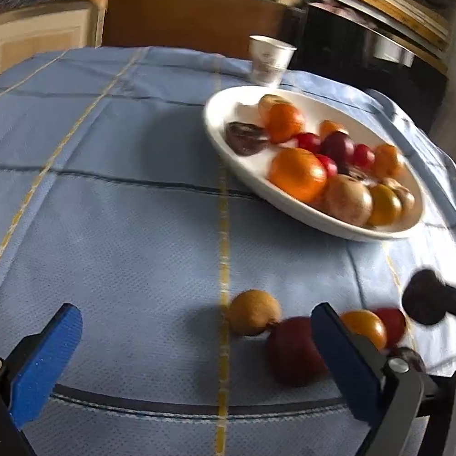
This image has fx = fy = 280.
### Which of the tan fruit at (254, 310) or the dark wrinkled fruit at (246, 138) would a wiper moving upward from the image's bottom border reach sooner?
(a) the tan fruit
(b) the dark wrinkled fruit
(a) the tan fruit

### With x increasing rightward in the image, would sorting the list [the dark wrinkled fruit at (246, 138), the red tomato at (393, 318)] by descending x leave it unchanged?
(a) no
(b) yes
(a) no

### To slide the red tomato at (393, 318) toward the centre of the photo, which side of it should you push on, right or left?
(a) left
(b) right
(b) right

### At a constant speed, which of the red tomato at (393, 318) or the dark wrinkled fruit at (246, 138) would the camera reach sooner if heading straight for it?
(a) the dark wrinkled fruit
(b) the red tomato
(b) the red tomato

